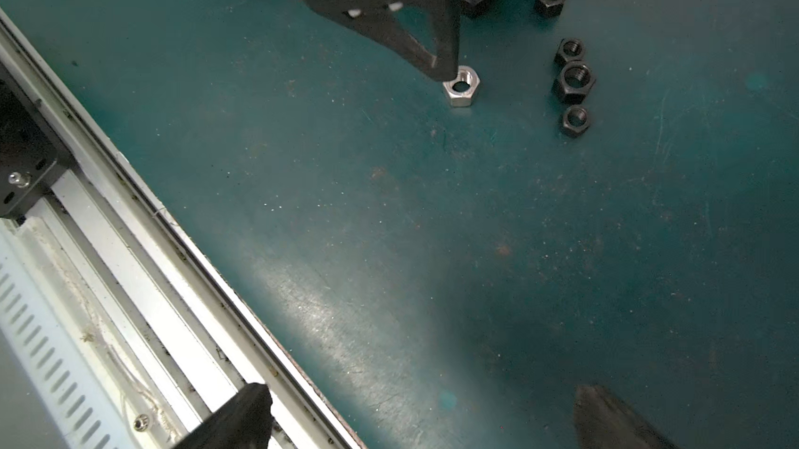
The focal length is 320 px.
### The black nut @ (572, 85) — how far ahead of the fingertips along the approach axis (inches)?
7.3

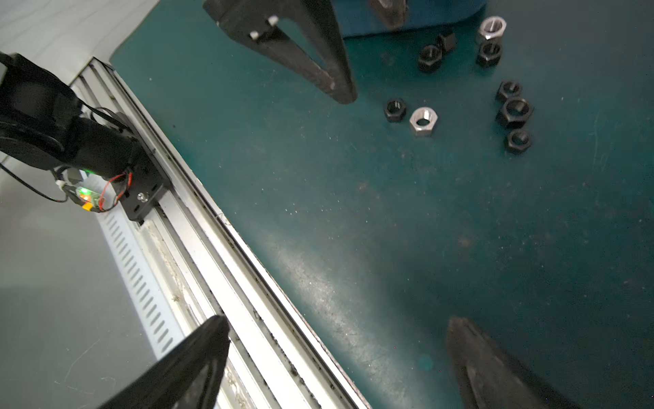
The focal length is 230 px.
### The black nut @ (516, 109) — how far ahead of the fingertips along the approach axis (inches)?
6.6

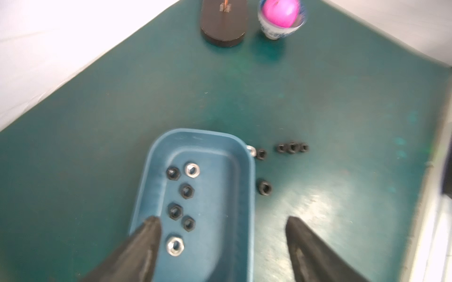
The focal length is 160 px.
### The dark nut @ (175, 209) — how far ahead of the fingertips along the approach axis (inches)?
5.0

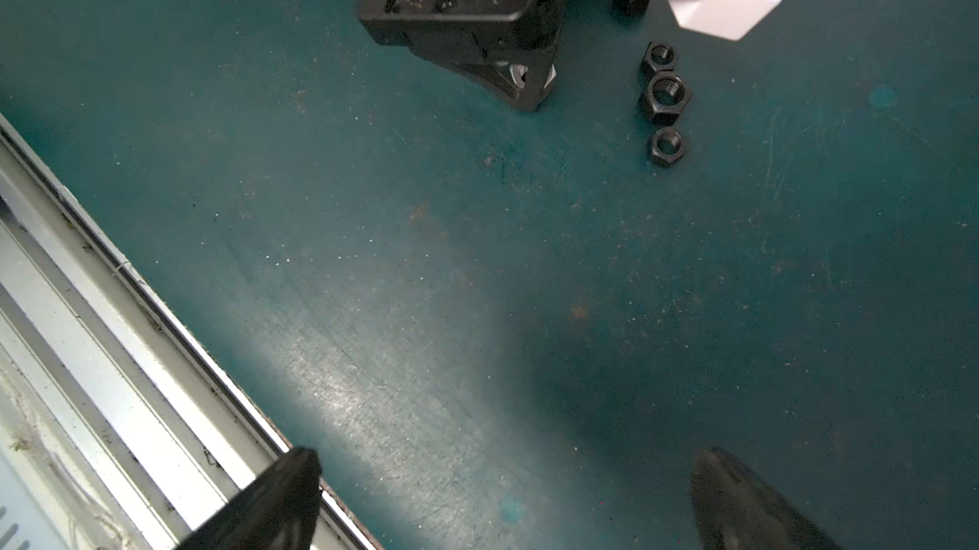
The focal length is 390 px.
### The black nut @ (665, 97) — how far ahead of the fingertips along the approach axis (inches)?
7.0

